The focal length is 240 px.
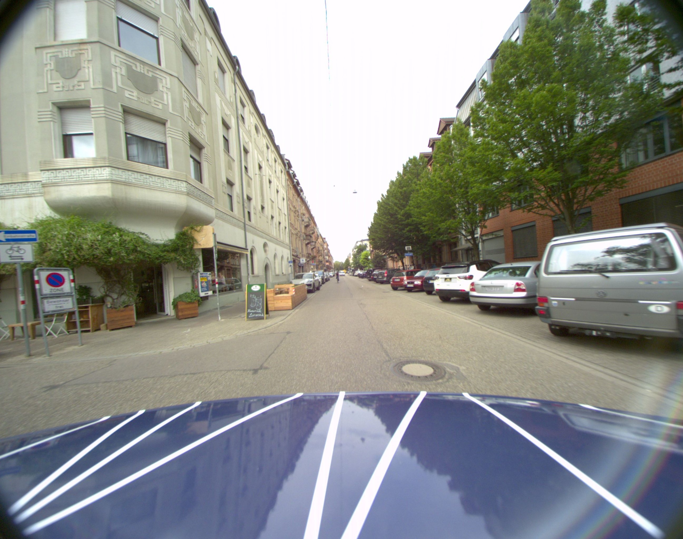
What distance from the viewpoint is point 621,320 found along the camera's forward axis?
3.44 meters

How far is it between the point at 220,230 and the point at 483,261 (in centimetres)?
2253

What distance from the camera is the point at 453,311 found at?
8.62 m

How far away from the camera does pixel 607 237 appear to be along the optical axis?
12.2 m

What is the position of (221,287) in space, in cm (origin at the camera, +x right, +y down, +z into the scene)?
(-679, 86, 1342)

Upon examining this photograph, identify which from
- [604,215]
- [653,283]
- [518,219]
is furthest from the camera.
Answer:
[518,219]

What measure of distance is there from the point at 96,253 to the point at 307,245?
135ft

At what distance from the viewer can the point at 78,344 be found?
6.88 meters

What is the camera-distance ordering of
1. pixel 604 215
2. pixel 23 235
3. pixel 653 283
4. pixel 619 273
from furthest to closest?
1. pixel 604 215
2. pixel 23 235
3. pixel 619 273
4. pixel 653 283

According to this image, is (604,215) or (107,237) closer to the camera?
(107,237)

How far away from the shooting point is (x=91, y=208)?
7.42m

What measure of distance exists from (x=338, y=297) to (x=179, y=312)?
28.3ft

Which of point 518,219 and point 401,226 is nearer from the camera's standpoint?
point 518,219

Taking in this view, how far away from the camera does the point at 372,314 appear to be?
882cm

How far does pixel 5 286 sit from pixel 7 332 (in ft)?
6.09

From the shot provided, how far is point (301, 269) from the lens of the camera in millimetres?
39259

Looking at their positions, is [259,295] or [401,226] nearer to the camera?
[259,295]

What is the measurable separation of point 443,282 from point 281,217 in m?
22.0

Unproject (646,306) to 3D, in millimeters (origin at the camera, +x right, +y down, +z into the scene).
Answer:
(4216, 480, 3334)

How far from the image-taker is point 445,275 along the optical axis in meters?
9.29

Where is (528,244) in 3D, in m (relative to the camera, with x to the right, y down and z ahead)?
(13.48, -2.01, 17.38)

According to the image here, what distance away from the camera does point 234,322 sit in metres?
8.87

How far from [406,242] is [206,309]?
78.5ft
